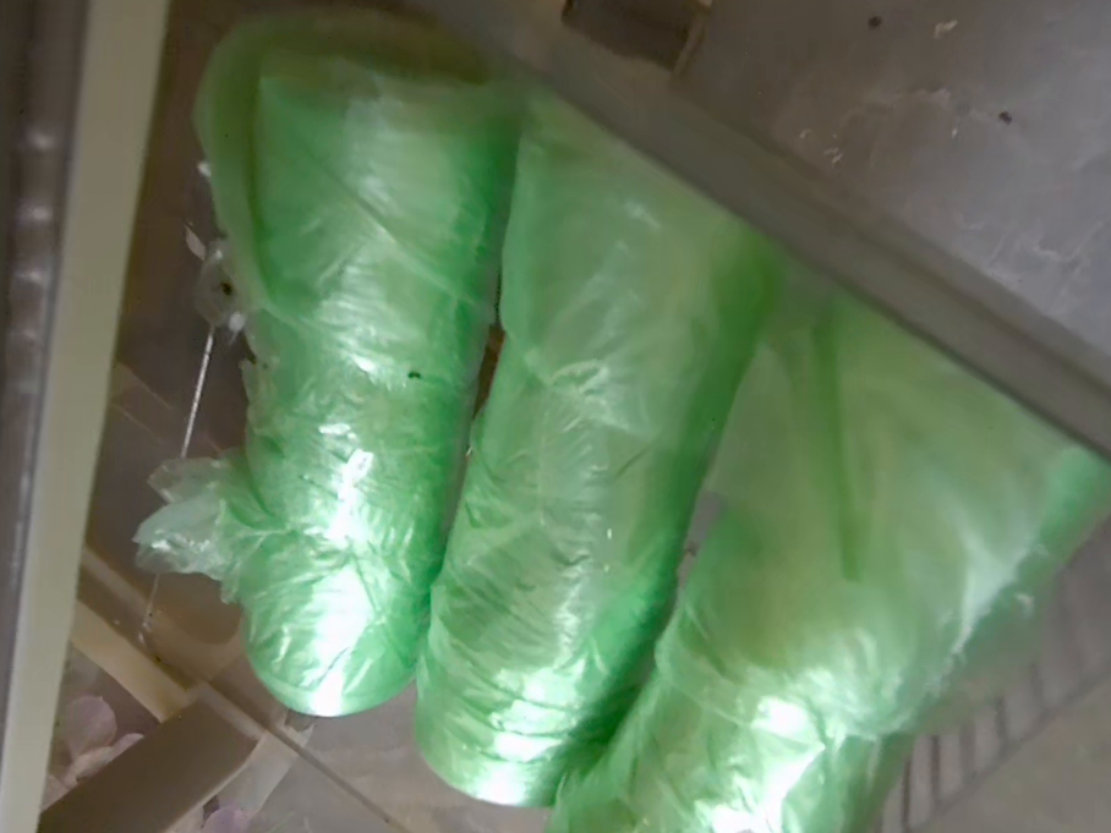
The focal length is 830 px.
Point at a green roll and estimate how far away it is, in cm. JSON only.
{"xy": [640, 278], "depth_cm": 9.7}
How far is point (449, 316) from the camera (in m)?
0.119
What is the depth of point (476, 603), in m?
0.128
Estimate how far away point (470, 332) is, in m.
0.124
